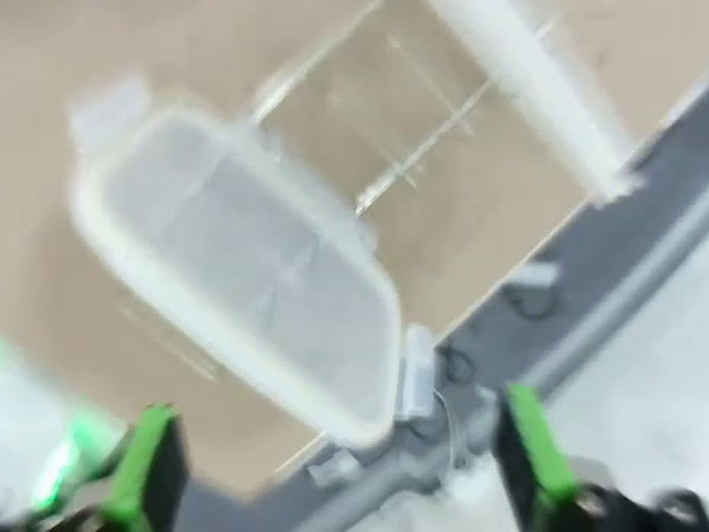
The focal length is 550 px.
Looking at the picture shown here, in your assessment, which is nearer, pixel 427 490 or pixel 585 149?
pixel 585 149

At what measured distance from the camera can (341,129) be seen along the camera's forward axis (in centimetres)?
34.1

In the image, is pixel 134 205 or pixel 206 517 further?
pixel 206 517

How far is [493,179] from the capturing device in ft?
1.207

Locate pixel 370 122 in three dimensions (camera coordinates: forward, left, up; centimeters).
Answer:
(34.2, -1.0, 9.1)

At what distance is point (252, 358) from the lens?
0.682ft

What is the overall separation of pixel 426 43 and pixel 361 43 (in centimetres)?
4.2

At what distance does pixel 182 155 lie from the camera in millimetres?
261

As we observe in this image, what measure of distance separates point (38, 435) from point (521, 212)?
49.8 centimetres

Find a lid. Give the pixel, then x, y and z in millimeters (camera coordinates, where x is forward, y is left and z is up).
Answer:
(232, 269), at (235, 53, -1)

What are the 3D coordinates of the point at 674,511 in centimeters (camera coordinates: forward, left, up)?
(8.4, -6.0, -4.5)

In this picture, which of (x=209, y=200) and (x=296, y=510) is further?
(x=296, y=510)

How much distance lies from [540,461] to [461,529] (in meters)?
1.505

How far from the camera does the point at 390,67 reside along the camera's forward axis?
0.332 metres

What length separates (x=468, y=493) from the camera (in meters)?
1.479

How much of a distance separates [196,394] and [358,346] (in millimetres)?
172

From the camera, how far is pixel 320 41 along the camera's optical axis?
1.051 ft

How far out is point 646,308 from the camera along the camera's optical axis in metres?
1.442
